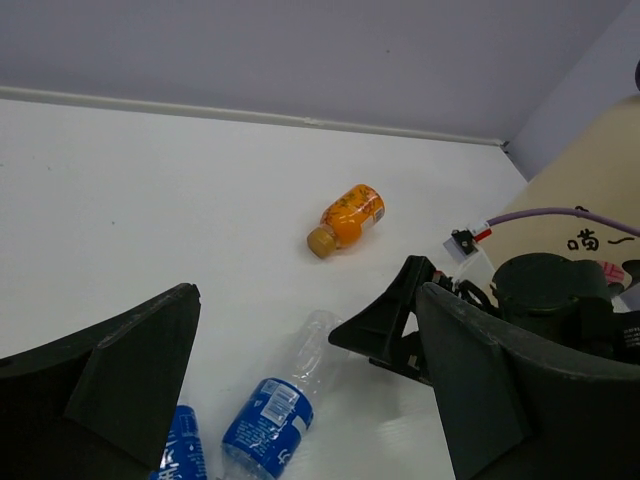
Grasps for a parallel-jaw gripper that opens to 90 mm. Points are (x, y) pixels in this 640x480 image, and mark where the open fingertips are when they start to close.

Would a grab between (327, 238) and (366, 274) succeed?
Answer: No

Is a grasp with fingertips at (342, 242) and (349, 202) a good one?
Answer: No

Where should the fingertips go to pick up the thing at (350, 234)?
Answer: [[324, 203], [366, 240]]

